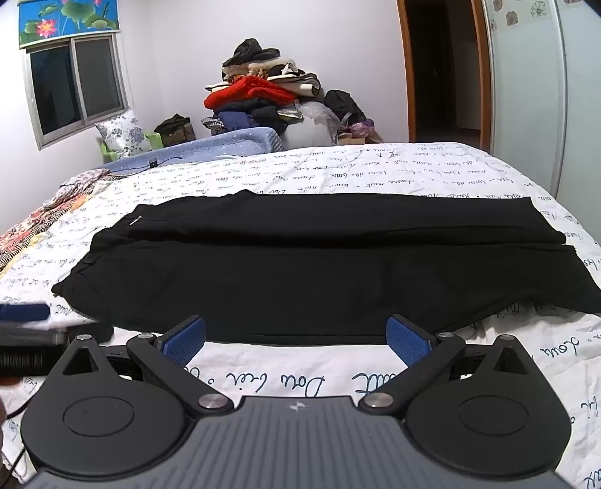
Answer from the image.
nearer item, the spot at x=137, y=93 vs the spot at x=469, y=151 ... The spot at x=469, y=151
depth to the spot at x=509, y=256 ... 0.28 m
range to the spot at x=482, y=121 ... 1.23 m
estimated depth of the spot at x=286, y=126 ... 2.05 m
